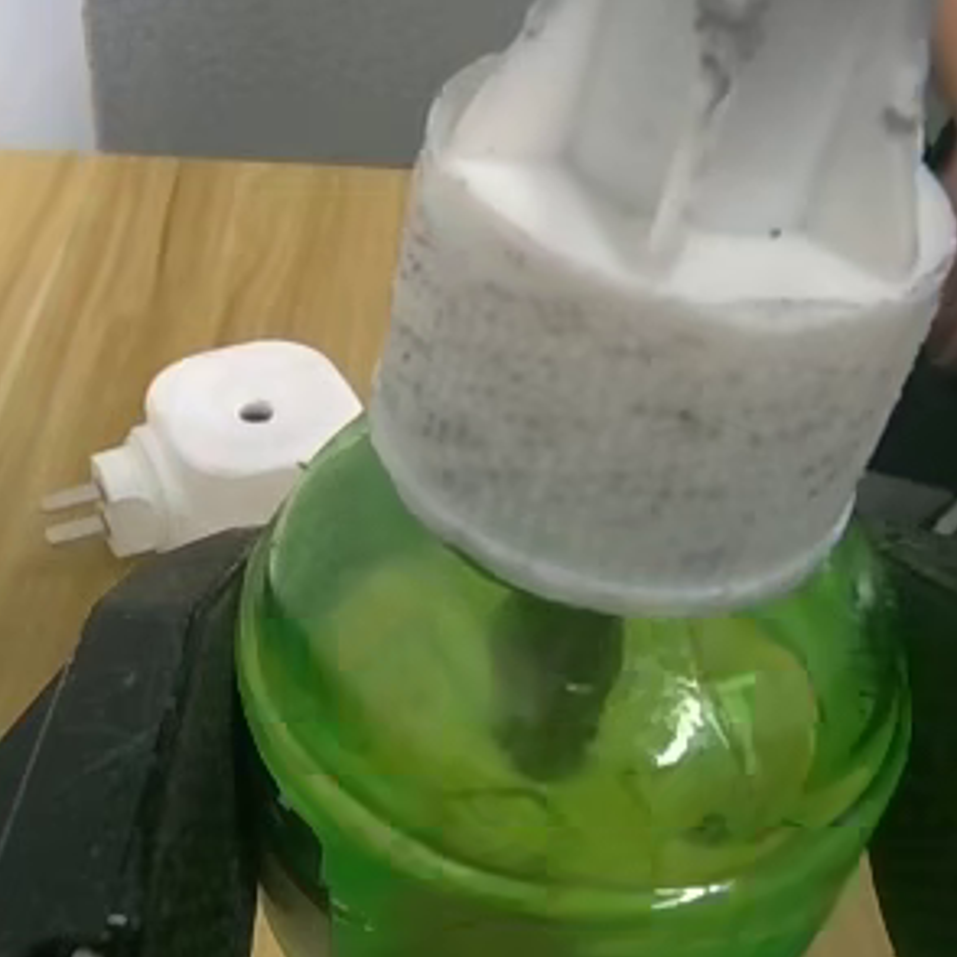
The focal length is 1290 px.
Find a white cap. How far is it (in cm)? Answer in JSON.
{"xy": [659, 349], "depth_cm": 5.5}
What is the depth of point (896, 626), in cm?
7.7
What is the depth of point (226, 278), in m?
0.463
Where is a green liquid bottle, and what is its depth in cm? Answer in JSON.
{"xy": [561, 821], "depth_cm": 6.6}
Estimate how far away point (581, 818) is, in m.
0.066
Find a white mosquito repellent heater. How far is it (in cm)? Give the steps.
Location: (239, 434)
Endpoints: (118, 552), (301, 348)
Size in the image = √((301 − 118)² + (552 − 348)²) = 274 px
Real size ≈ 7.6 cm
Depth = focal length × real size / size in the image = 1290 × 7.6 / 274 = 35.8 cm
